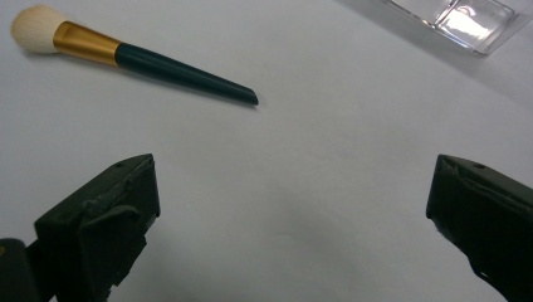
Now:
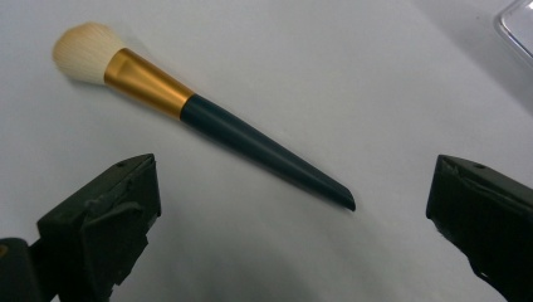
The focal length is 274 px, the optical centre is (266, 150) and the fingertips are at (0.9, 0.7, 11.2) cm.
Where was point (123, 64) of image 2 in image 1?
[67, 30]
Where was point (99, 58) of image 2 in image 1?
[48, 27]
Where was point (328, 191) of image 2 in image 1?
[237, 94]
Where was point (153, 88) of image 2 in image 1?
[92, 43]
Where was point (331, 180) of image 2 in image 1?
[238, 85]
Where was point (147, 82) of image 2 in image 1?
[86, 39]
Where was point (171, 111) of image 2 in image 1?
[107, 57]
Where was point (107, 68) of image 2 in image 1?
[54, 36]
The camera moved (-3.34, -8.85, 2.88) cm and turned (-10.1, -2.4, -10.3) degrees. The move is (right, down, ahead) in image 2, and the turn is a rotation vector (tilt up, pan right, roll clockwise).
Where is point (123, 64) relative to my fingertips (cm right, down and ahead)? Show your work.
Match in image 1: (67, 30)
Lens distortion: small
Without the rotation = (67, 30) rotated by (10.1, 2.4, 10.3) degrees = (94, -65)
Shift in y = -65 - 64 = -129 px
Pixels from centre = -65 - 150 = -215 px
Depth = (focal length × move down - pixels from centre × move ahead) / shift = (274 × (-8.85) - (-215) × 2.88) / (-129) = (-2424.9 - (-619.2)) / (-129) = -1805.7 / (-129) = 14.0 cm
Right of the camera = (x - centre x) × depth / focal length = (123 - 266) × 14.0 / 274 = -7.3 cm
Down from the camera = (y - centre y) × depth / focal length = (64 - 150) × 14.0 / 274 = -4.4 cm
From the fingertips = (right, down, depth) - fingertips = (-7.3, -4.4, 14.0) - (0.9, 0.7, 11.2) = (-8.2, -5.1, 2.8) cm
Between the fingers? no
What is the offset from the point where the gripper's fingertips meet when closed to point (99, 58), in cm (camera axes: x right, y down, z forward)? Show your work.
Match in image 1: (48, 27)
Lens distortion: small
Without the rotation = (48, 27) rotated by (10.1, 2.4, 10.3) degrees = (74, -72)
Shift in y = -72 - 58 = -130 px
Pixels from centre = -72 - 150 = -222 px
Depth = (focal length × move down - pixels from centre × move ahead) / shift = (274 × (-8.85) - (-222) × 2.88) / (-130) = (-2424.9 - (-639.36)) / (-130) = -1785.54 / (-130) = 13.7 cm
Right of the camera = (x - centre x) × depth / focal length = (99 - 266) × 13.7 / 274 = -8.3 cm
Down from the camera = (y - centre y) × depth / focal length = (58 - 150) × 13.7 / 274 = -4.6 cm
From the fingertips = (right, down, depth) - fingertips = (-8.3, -4.6, 13.7) - (0.9, 0.7, 11.2) = (-9.2, -5.3, 2.5) cm
Between the fingers? no
